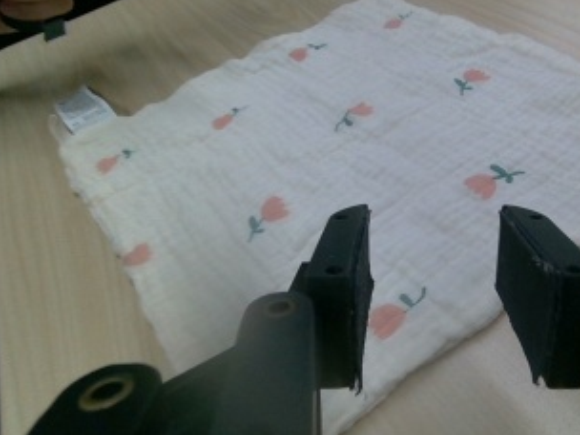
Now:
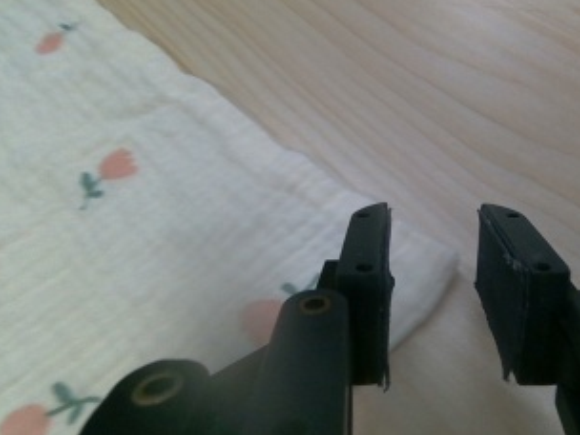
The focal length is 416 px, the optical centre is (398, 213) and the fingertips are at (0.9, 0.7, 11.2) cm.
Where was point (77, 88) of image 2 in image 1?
[425, 44]
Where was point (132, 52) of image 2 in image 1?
[460, 23]
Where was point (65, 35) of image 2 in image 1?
[403, 20]
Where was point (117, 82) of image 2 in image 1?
[454, 39]
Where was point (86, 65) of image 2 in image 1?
[429, 32]
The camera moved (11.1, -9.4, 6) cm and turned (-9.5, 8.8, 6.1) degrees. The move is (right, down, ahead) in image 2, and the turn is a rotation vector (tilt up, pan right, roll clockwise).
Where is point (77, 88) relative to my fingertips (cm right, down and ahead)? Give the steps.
In image 1: (425, 44)
Lens distortion: small
Without the rotation = (425, 44) rotated by (9.5, -8.8, -6.1) degrees = (337, -43)
Parallax in x = 337 − 77 = 260 px
Pixels from centre = 337 − 398 = -61 px
Depth = (focal length × move right − pixels from centre × move ahead) / parallax = (416 × 11.1 − (-61) × 6) / 260 = (4617.6 − (-366)) / 260 = 4983.6 / 260 = 19.2 cm
Right of the camera ≈ -15.0 cm
Down from the camera ≈ -5.8 cm
From the fingertips = (right, down, depth) − fingertips = (-15.0, -5.8, 19.2) − (0.9, 0.7, 11.2) = (-15.9, -6.5, 8.0) cm
Between the fingers? no
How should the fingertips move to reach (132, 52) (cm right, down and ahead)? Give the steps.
In image 1: (460, 23)
Lens distortion: small
Without the rotation = (460, 23) rotated by (9.5, -8.8, -6.1) degrees = (372, -69)
Parallax in x = 372 − 132 = 240 px
Pixels from centre = 372 − 398 = -26 px
Depth = (focal length × move right − pixels from centre × move ahead) / parallax = (416 × 11.1 − (-26) × 6) / 240 = (4617.6 − (-156)) / 240 = 4773.6 / 240 = 19.9 cm
Right of the camera = (x − centre x) × depth / focal length = (132 − 398) × 19.9 / 416 = -12.7 cm
Down from the camera = (y − centre y) × depth / focal length = (52 − 213) × 19.9 / 416 = -7.7 cm
From the fingertips = (right, down, depth) − fingertips = (-12.7, -7.7, 19.9) − (0.9, 0.7, 11.2) = (-13.6, -8.4, 8.7) cm
Between the fingers? no
